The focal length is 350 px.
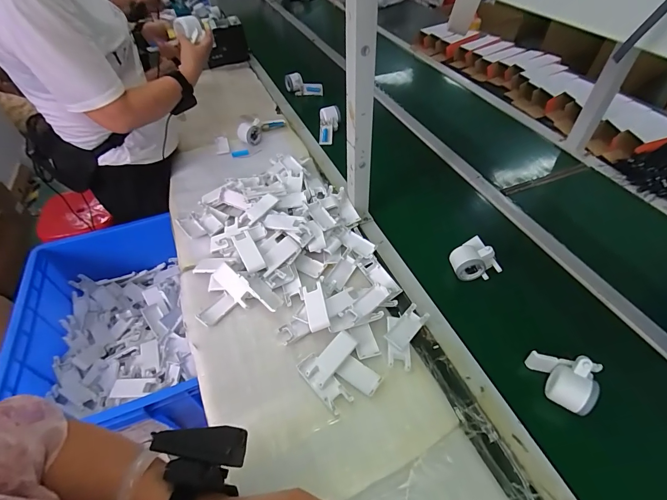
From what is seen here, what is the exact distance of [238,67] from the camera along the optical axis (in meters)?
1.47

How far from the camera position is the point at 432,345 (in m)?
0.62

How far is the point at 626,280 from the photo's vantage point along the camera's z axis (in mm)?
767

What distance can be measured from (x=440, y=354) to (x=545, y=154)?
82.9 centimetres

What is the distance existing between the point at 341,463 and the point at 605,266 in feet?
2.38

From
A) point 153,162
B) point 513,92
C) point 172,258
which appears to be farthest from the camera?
point 513,92

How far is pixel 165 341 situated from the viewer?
2.601 feet

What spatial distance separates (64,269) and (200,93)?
74.1 cm

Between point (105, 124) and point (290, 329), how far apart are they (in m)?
0.59

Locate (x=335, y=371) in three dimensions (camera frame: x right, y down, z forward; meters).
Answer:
(0.004, 0.203, 0.579)

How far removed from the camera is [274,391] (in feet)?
1.87

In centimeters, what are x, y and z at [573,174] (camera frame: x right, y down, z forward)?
(64.6, -20.2, 93.4)

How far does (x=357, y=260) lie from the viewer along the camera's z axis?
739 millimetres

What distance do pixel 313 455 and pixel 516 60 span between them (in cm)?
154.3

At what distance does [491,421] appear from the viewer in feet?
1.76

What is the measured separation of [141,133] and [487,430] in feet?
3.19

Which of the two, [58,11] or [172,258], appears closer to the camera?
[58,11]

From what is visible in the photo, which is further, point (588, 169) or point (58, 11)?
point (588, 169)

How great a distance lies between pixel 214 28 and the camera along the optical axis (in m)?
1.42

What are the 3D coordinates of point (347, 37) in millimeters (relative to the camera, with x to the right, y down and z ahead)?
(23, -359, 587)

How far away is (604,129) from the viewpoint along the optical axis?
1011mm

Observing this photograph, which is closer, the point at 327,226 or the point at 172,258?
the point at 327,226

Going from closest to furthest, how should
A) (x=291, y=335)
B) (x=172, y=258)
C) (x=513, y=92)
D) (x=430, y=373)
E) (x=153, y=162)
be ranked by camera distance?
(x=430, y=373) → (x=291, y=335) → (x=153, y=162) → (x=172, y=258) → (x=513, y=92)
